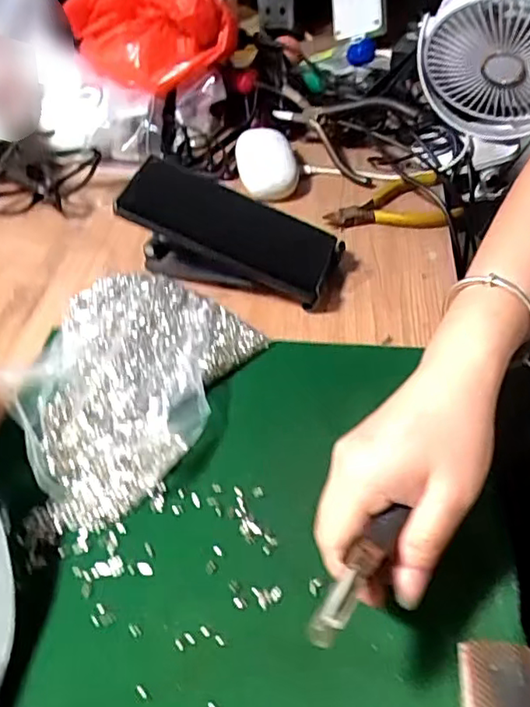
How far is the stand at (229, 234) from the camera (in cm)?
46.5
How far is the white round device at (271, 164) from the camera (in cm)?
57.7
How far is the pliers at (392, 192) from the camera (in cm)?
54.4
